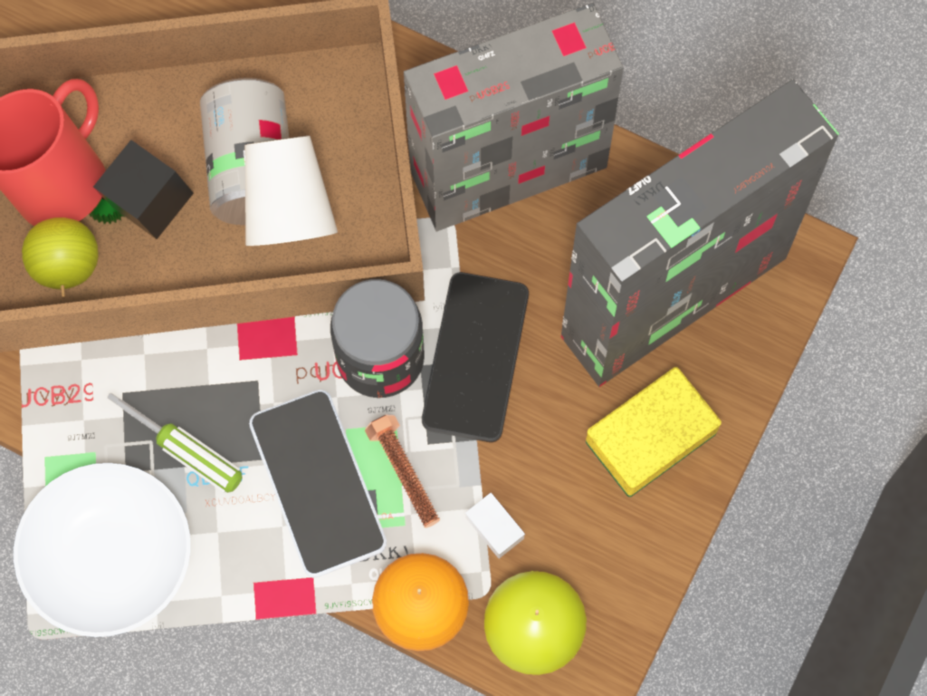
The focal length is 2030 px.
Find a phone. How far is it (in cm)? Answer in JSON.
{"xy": [318, 483], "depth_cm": 170.6}
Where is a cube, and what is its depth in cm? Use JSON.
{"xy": [143, 189], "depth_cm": 171.0}
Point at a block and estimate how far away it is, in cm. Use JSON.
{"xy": [494, 526], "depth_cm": 168.4}
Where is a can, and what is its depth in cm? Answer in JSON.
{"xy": [229, 133], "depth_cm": 173.2}
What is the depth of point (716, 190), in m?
1.508
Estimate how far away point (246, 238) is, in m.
1.684
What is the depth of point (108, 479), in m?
1.693
